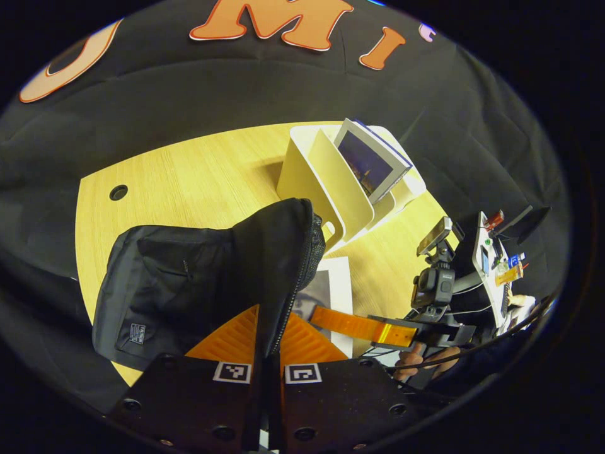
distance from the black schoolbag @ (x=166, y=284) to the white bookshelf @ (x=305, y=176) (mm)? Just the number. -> 334
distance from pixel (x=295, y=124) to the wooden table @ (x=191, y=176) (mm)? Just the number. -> 459
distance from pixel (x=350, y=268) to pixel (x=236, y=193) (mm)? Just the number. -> 347
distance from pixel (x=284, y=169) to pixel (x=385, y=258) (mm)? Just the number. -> 362
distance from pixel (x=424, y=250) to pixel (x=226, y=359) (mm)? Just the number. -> 341
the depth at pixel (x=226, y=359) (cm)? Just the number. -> 6.7
